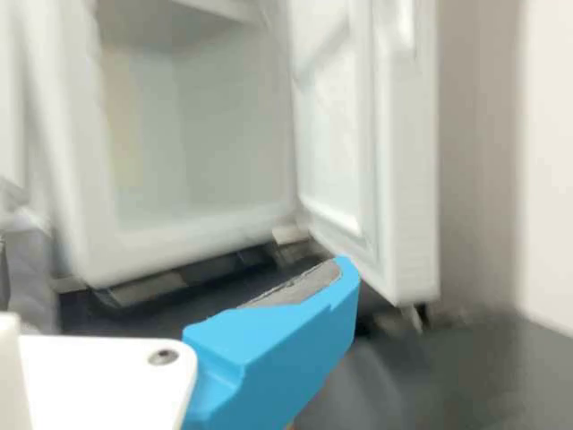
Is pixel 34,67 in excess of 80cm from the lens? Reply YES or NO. NO
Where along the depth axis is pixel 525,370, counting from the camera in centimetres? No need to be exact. About 25cm
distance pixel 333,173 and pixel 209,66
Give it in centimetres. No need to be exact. About 37cm
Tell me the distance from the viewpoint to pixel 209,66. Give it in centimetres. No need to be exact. About 67cm
